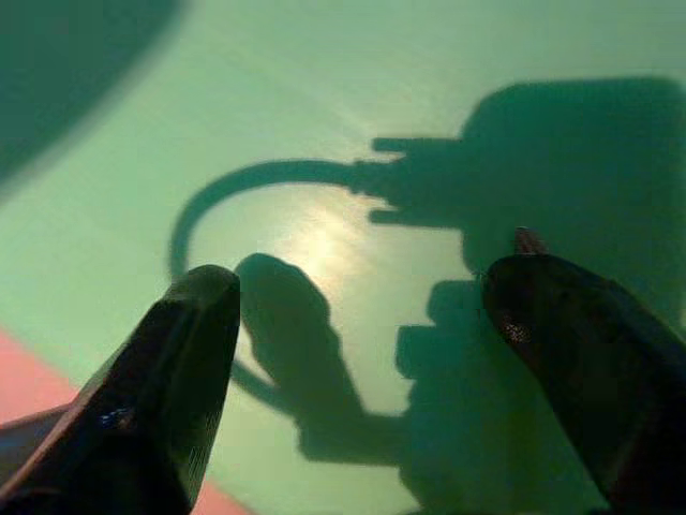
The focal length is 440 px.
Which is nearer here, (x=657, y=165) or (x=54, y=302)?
(x=657, y=165)

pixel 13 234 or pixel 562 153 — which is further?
pixel 13 234

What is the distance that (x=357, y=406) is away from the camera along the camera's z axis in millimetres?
110

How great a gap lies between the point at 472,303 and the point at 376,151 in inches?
1.71

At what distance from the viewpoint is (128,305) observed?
4.66 inches

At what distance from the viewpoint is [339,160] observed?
0.107 m

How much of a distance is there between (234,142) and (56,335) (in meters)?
0.075

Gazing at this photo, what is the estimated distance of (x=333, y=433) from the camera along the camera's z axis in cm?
11.1

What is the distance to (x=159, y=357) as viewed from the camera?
63 millimetres

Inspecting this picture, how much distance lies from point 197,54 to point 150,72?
1.4cm

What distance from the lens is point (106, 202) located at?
119 mm

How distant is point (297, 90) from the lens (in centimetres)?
10.8

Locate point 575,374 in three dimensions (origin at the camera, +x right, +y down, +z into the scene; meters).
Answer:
(0.040, 0.021, 0.075)

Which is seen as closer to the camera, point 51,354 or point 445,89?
point 445,89

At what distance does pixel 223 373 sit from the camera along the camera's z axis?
0.289 feet

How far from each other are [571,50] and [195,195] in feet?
0.317

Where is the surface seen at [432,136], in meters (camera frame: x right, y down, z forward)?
(0.021, -0.028, 0.103)

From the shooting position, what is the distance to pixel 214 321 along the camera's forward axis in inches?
3.09

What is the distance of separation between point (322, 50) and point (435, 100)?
0.031 m

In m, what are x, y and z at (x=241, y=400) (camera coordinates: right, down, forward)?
(-0.027, 0.039, 0.114)
